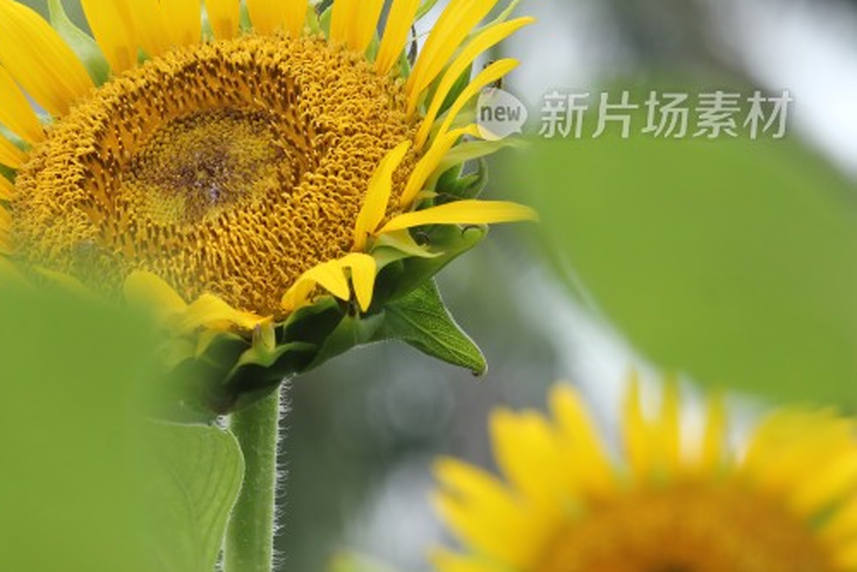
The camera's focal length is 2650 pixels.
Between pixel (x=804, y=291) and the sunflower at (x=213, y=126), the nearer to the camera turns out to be pixel (x=804, y=291).
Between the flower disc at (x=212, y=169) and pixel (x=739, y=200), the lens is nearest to pixel (x=739, y=200).
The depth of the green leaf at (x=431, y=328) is 49.7 centimeters.
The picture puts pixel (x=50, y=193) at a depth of 56.2 centimeters.
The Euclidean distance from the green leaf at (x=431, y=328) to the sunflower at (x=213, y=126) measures 11.1 centimeters.
